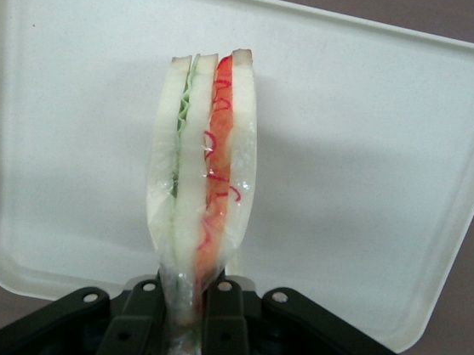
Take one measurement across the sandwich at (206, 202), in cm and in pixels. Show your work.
True span ~ 4.5 cm
Edge pixels: (146, 202), (252, 202)
Apparent span = 252 - 146 = 106 px
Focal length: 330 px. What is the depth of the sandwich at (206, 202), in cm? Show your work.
Distance = focal length * true span / apparent span = 330 * 4.5 / 106 = 14.0 cm
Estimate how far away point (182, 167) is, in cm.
14.3
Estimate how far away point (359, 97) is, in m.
0.24
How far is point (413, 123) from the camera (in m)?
0.25
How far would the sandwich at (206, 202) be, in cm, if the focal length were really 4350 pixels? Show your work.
Distance = focal length * true span / apparent span = 4350 * 4.5 / 106 = 184.7 cm
